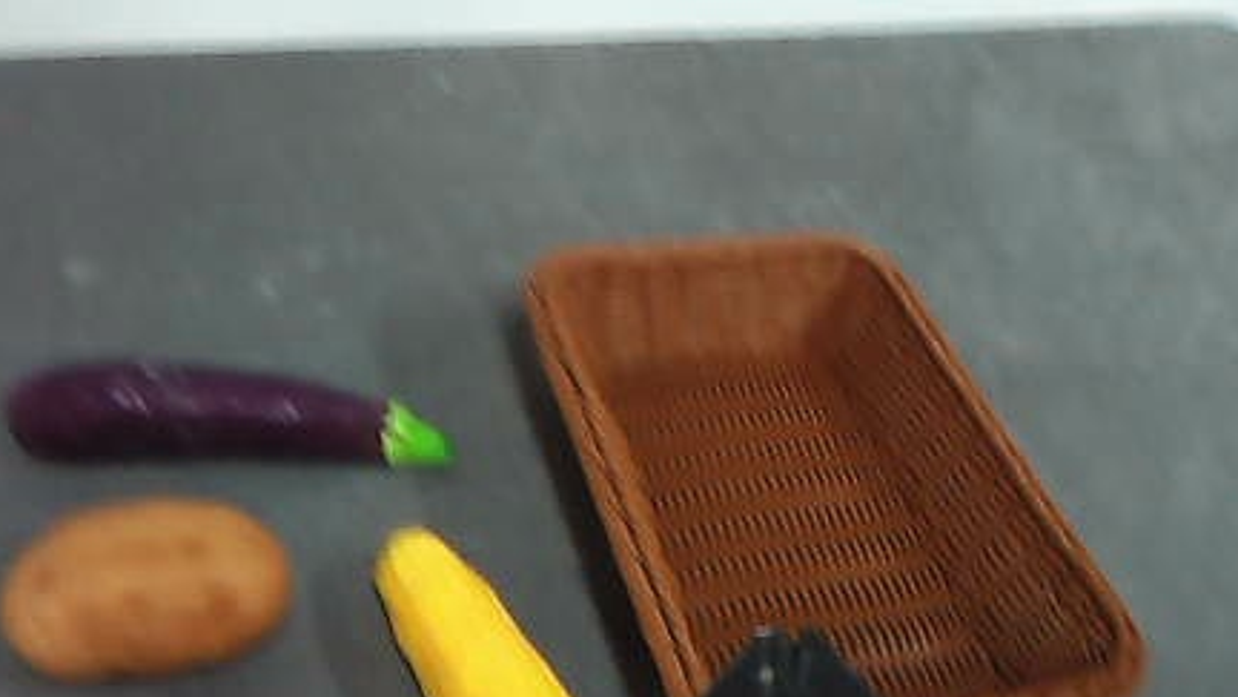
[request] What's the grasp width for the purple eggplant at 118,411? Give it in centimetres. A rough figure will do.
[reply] 3 centimetres
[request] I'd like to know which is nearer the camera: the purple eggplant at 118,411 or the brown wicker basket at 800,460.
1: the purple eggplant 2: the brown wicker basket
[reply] 1
